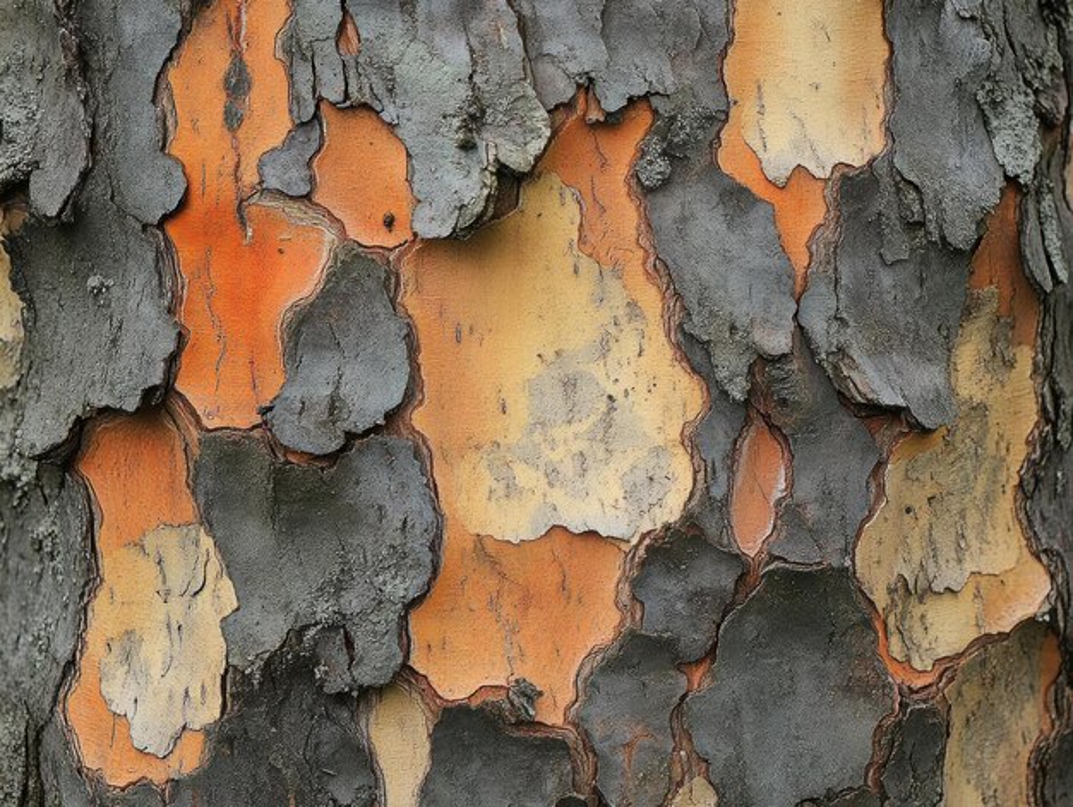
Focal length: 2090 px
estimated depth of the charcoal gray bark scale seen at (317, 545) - 22.0 in
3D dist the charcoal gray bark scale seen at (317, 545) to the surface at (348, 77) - 5.0 in
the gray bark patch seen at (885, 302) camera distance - 22.5 in
